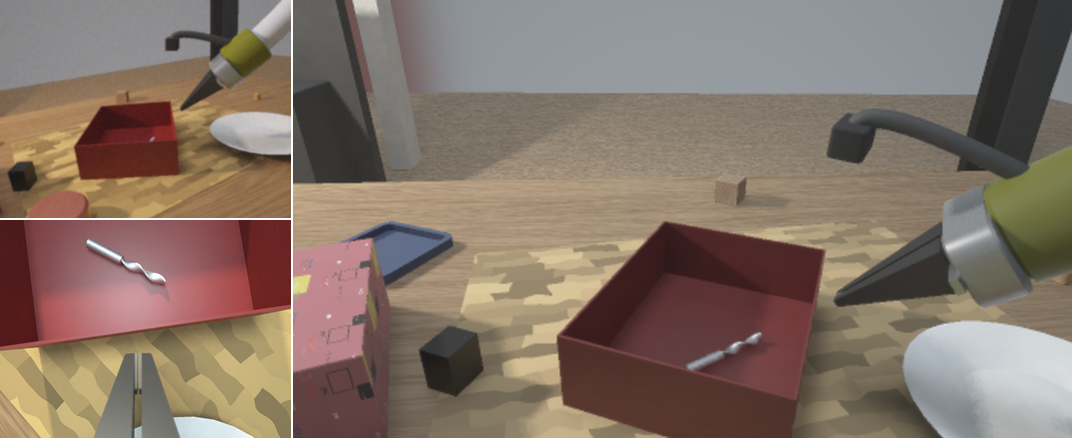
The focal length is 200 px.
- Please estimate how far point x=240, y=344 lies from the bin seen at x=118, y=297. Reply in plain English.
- My estimate is 5.4 in.
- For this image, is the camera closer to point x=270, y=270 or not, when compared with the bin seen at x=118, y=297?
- yep
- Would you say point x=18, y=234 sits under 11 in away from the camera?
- yep
